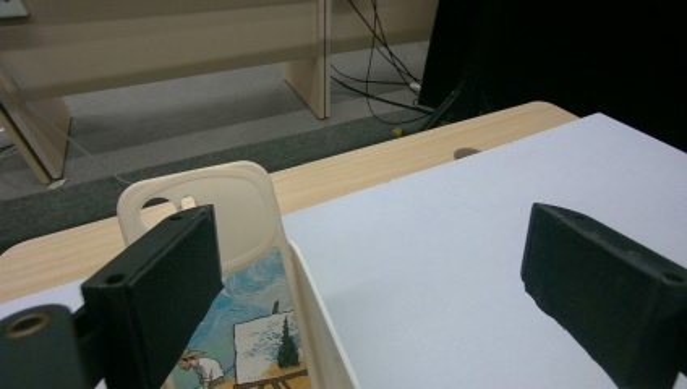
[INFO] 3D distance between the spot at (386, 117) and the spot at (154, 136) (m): 1.14
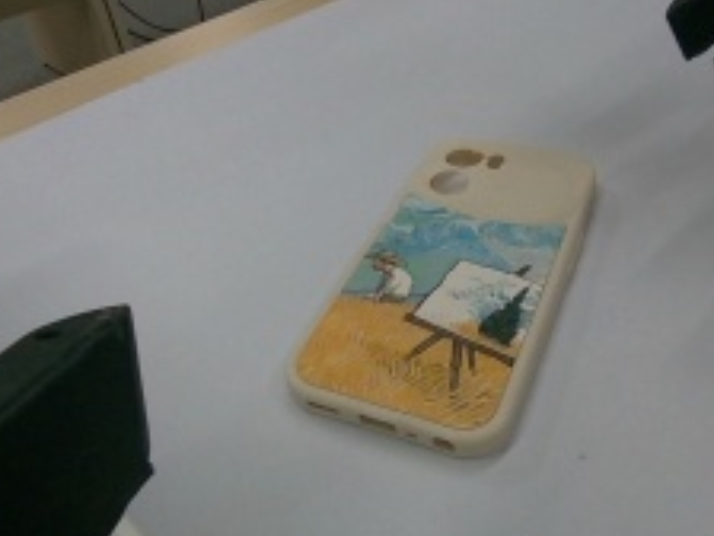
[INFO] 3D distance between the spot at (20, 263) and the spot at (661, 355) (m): 0.27
